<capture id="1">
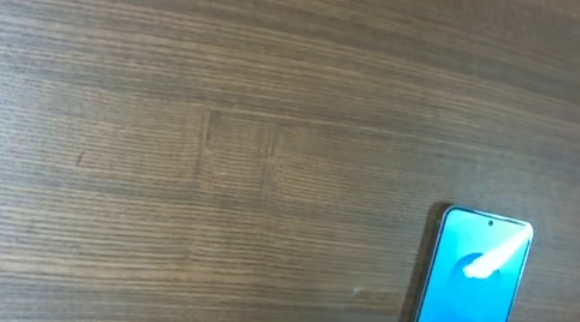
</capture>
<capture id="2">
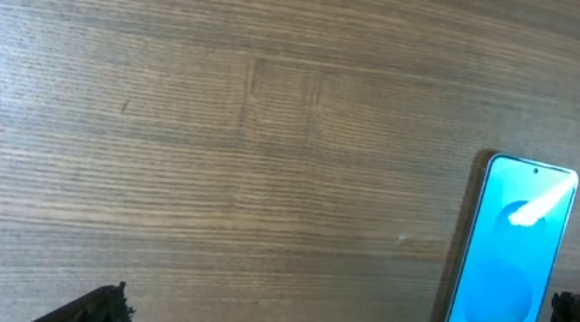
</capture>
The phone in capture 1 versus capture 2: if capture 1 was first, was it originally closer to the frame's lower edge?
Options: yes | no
yes
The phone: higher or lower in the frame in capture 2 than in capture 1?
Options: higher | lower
higher
